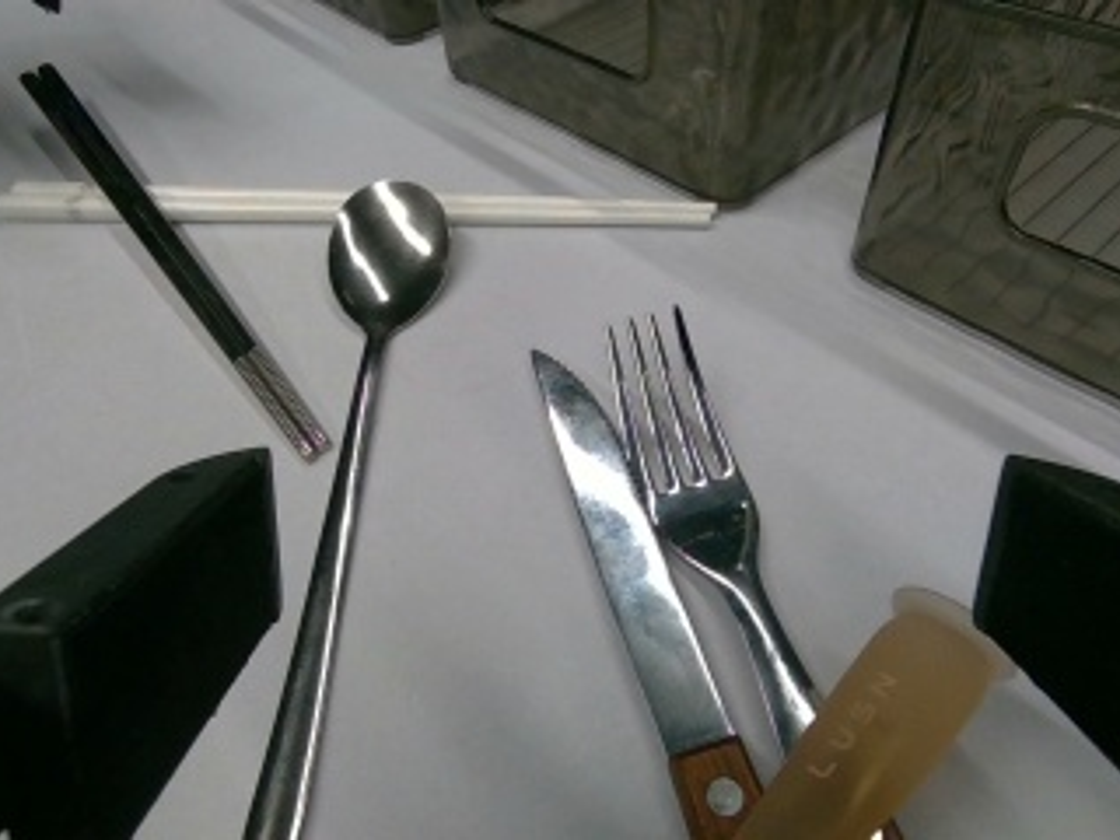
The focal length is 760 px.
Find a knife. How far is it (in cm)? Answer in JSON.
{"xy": [715, 785], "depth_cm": 12.6}
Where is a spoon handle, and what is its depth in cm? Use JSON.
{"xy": [278, 806], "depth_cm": 13.4}
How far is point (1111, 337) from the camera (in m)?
0.172
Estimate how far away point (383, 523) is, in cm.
17.2
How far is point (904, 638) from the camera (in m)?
0.122
